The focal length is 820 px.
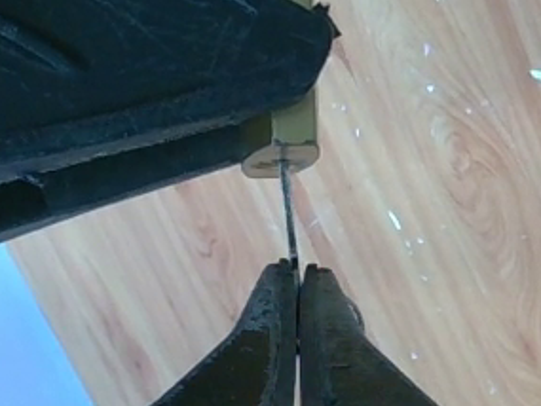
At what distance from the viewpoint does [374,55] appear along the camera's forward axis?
0.952ft

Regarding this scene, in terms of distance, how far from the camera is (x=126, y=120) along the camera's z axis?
0.113 m

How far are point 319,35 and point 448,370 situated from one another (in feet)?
0.836

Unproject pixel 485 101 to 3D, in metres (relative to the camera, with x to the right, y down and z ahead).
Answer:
(0.070, -0.033, 0.263)

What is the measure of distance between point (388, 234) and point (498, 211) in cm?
6.0

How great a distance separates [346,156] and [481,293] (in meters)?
0.075

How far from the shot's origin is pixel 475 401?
34.2 centimetres

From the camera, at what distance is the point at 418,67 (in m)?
0.278

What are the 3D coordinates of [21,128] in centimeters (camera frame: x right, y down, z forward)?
(-3.3, -1.0, 11.1)

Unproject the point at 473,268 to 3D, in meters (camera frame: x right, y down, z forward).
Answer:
(0.076, 0.024, 0.305)

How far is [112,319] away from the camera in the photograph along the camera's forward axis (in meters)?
0.619

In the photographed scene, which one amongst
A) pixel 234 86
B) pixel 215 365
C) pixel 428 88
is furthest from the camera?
pixel 428 88

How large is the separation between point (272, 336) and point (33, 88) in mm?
47

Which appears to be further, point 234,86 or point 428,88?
point 428,88

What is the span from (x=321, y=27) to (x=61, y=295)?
0.595 m

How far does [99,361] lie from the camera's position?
0.687 m

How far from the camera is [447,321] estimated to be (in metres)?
0.331

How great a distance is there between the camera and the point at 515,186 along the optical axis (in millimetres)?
271

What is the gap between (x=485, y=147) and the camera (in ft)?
0.893

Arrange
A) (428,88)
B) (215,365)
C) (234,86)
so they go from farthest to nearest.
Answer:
(428,88)
(234,86)
(215,365)

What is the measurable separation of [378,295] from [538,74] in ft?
0.466

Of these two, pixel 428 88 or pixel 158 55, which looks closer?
pixel 158 55
